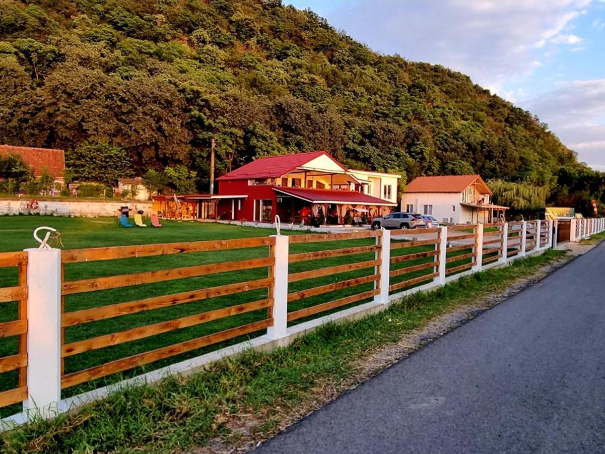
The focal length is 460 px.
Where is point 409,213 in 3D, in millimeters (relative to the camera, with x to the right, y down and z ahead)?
(8046, -983, 34403)

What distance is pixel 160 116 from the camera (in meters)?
47.0

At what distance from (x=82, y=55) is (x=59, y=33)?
8.34 metres

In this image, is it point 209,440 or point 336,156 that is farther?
point 336,156

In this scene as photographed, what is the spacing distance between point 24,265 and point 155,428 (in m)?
1.29

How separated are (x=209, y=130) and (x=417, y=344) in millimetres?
48327

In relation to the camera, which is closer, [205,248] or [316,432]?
[316,432]

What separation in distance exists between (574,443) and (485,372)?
1.30 meters

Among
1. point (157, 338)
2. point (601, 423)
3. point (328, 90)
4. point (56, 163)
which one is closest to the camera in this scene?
point (601, 423)

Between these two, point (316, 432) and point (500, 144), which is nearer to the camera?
point (316, 432)

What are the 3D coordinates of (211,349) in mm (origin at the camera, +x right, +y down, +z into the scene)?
(-922, 1254, 4731)

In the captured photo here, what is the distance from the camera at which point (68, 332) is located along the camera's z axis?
5.43 m

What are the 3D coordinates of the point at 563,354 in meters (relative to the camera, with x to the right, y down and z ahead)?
(2.67, 1.30, 4.68)

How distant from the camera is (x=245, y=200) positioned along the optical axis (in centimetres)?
3912

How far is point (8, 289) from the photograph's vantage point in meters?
2.64

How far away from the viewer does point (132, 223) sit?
2795 centimetres

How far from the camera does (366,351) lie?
15.7ft

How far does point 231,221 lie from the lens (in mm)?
37506

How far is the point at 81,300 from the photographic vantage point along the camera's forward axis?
692 centimetres

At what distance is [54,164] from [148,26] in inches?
1286

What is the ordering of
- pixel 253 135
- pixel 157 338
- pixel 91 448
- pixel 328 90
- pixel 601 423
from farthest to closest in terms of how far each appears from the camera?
pixel 328 90
pixel 253 135
pixel 157 338
pixel 601 423
pixel 91 448

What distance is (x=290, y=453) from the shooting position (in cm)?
272

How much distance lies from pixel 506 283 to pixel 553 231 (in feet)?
36.3
